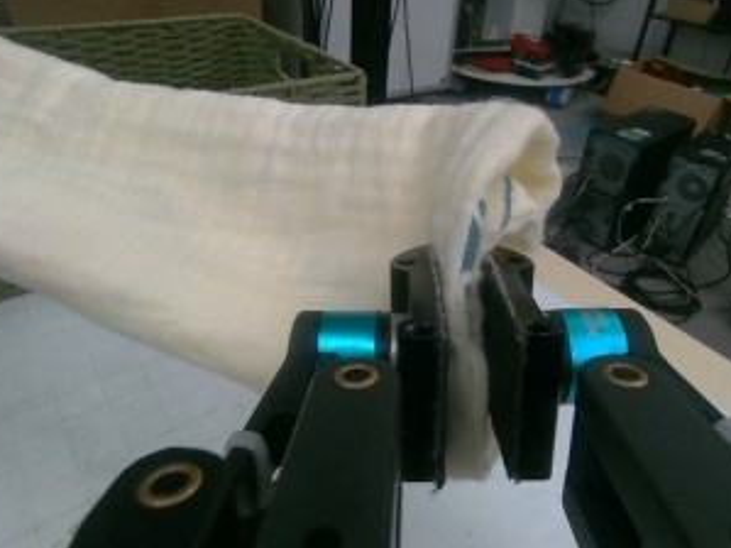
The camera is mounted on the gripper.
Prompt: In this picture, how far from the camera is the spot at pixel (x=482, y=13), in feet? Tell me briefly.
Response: Maybe 9.6 feet.

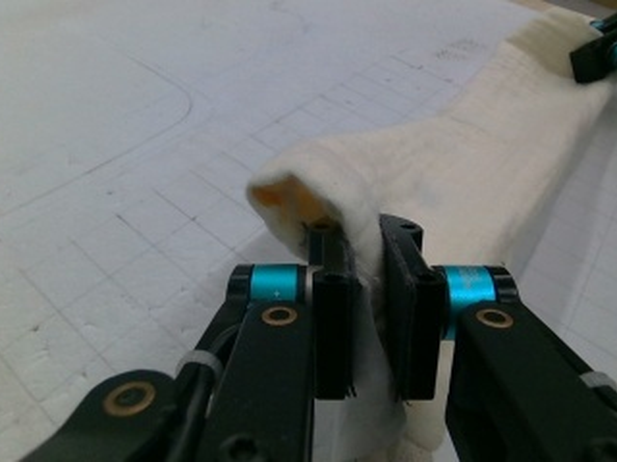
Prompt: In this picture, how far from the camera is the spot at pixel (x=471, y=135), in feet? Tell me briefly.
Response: Maybe 0.7 feet.

